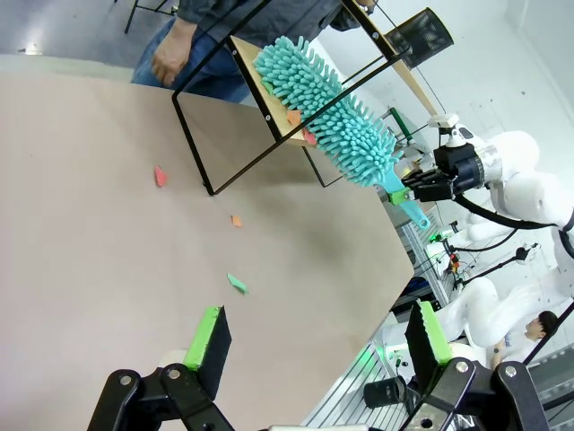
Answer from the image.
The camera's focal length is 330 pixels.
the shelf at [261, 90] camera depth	43.6 centimetres
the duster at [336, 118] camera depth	47.7 centimetres
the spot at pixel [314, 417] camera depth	62.9 centimetres
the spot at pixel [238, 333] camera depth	42.3 centimetres
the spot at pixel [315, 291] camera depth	60.2 centimetres
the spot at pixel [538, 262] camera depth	283.5 centimetres
